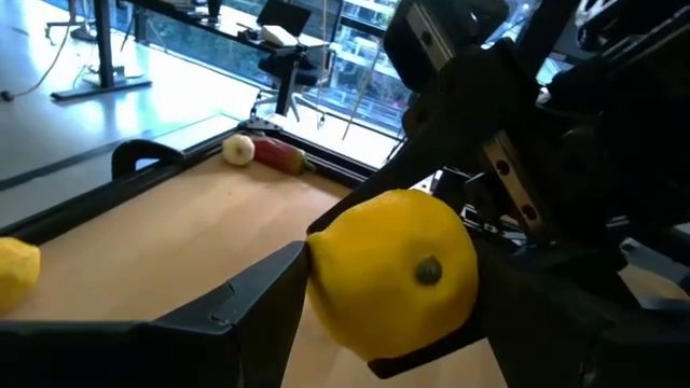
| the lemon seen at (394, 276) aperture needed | 49 mm |
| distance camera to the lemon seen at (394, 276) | 91 mm |
